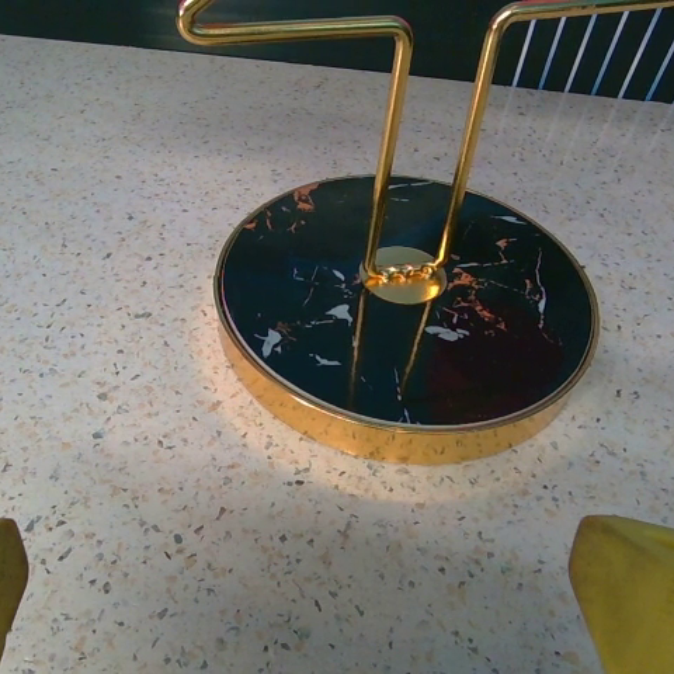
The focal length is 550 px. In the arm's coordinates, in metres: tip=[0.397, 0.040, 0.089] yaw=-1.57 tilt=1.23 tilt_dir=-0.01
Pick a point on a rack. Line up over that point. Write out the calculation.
Rack: at (406, 316)
Where the gripper would land: (287, 668)
Offset right in the image: about 0.046 m
Offset up in the image: about 0.115 m
Image right, in the arm's axes = (cos(yaw), sin(yaw)) = (cos(-1.57), sin(-1.57)) = (0.001, -1.000)
Image up, in the arm's axes = (-sin(yaw), cos(yaw)) = (1.000, 0.001)
Move = offset right * image right + offset up * image up = 0.046 * (0.001, -1.000) + 0.115 * (1.000, 0.001) = (0.115, -0.046) m
Target = tip + move = (0.397, 0.040) + (0.115, -0.046) = (0.512, -0.006) m
Distance to move = sqrt(0.115^2 + (-0.046)^2) = 0.124 m
Already lined up (within 0.02 m)? 0.124 >= 0.02, so no
